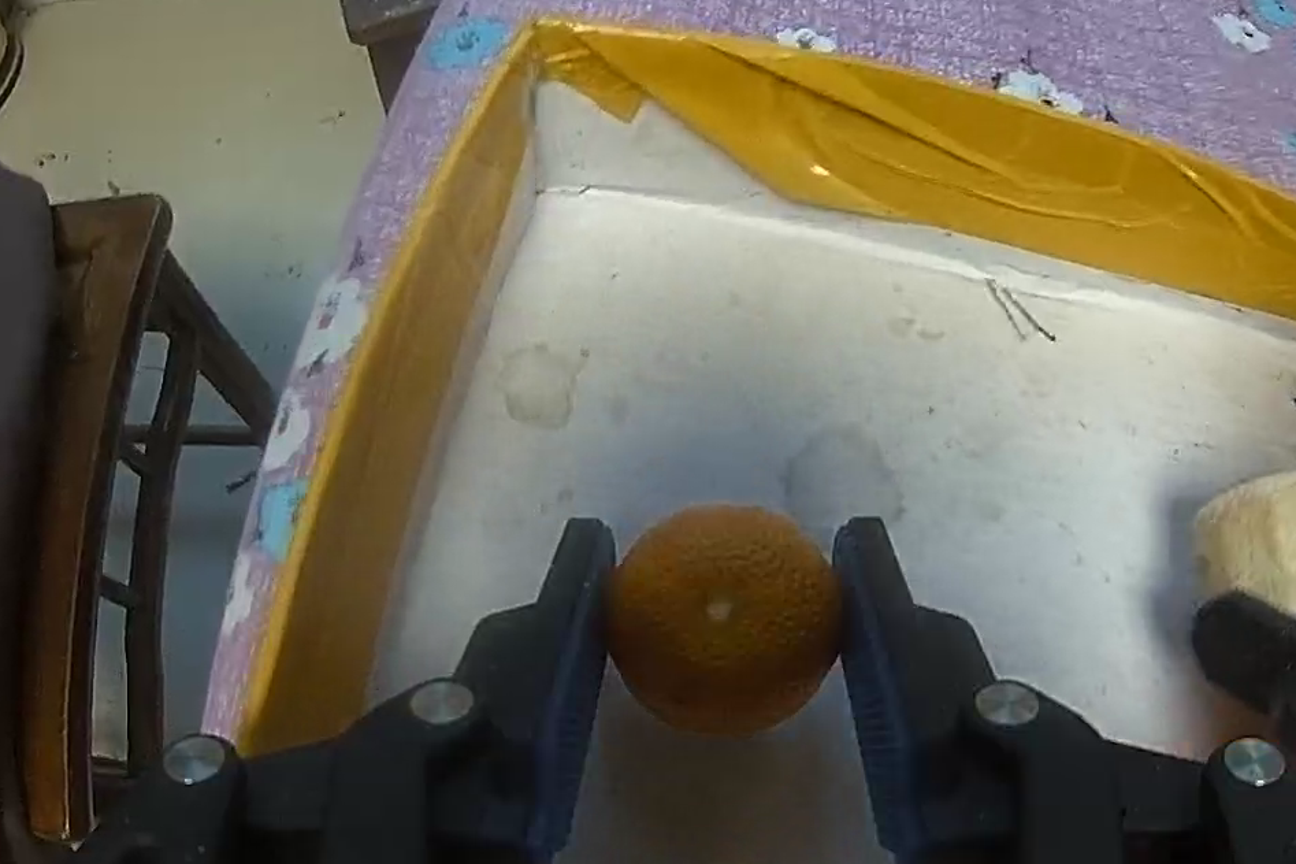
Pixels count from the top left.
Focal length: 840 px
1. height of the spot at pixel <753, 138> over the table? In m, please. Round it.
About 0.02 metres.
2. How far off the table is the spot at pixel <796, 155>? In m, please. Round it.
About 0.02 metres.
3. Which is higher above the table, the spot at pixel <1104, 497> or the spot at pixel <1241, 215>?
The spot at pixel <1241, 215>.
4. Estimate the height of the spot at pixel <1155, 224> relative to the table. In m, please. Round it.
About 0.02 metres.
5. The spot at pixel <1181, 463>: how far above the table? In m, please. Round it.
About 0.00 metres.
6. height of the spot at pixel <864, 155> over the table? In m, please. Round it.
About 0.02 metres.
